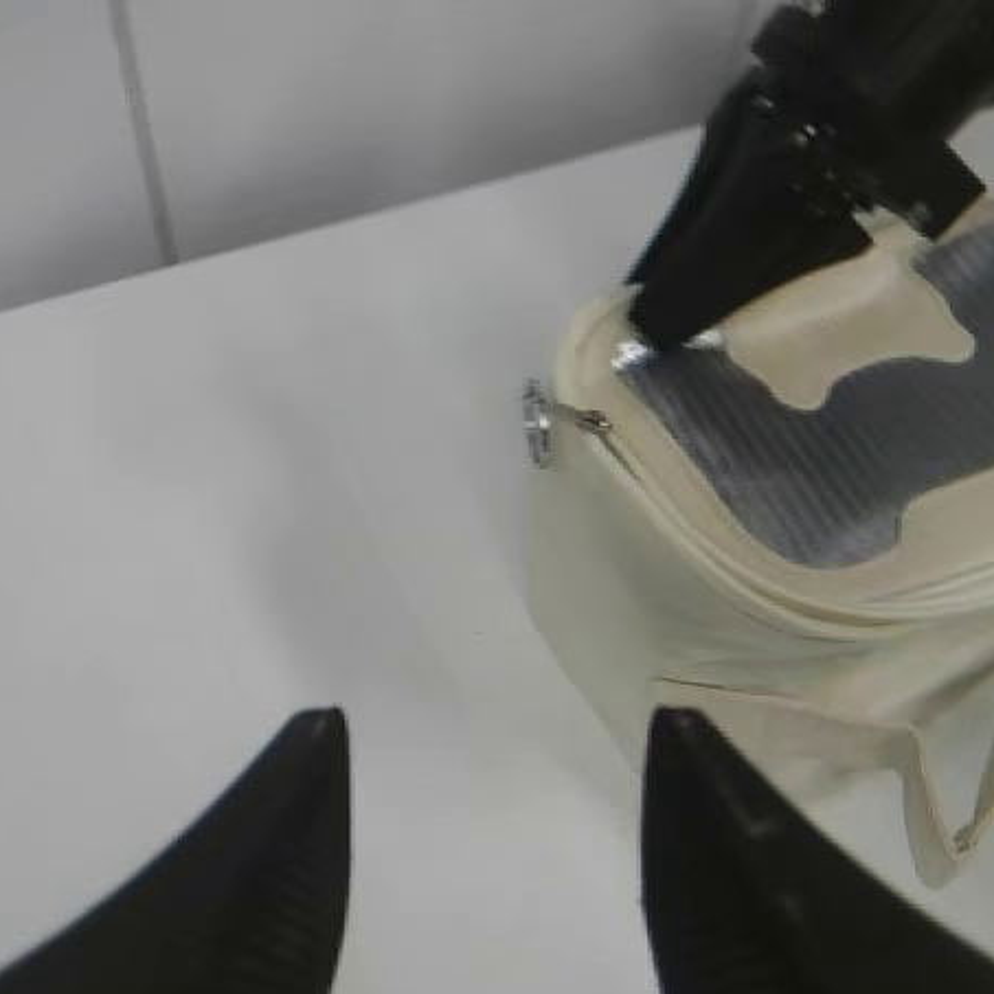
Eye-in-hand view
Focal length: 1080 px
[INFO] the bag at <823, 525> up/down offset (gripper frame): 40 millimeters down.
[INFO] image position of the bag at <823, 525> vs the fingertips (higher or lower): Higher.
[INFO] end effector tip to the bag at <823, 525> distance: 203 millimeters.
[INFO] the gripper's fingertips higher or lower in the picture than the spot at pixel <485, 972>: Higher.
